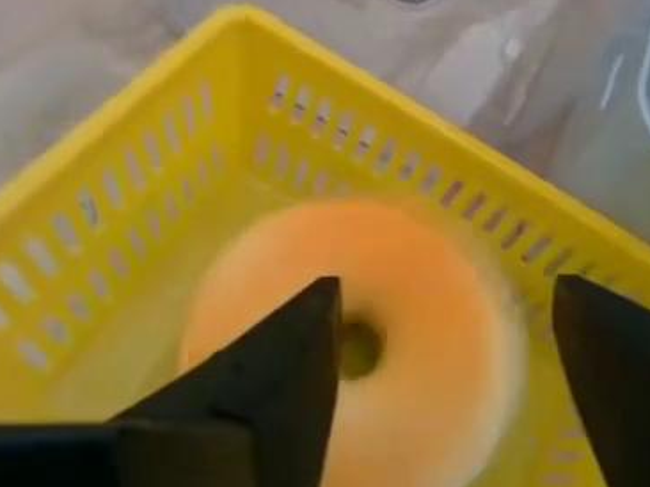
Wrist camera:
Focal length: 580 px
Q1. Quick one: in the hand's frame, is the yellow basket @ [22, 327] up or down from the tool line, and how far? Report lengths in meters.
A1. Moving 0.016 meters down aligns it.

Q2. How far is it, along the gripper's heading, from the fingertips to the yellow basket @ [22, 327]? Report lengths in meters.
A2. About 0.013 meters along the axis.

Q3. The yellow basket @ [22, 327], left or right of the fingertips, and how much? Report lengths in meters.
A3. My estimate is 0.093 meters to the left.

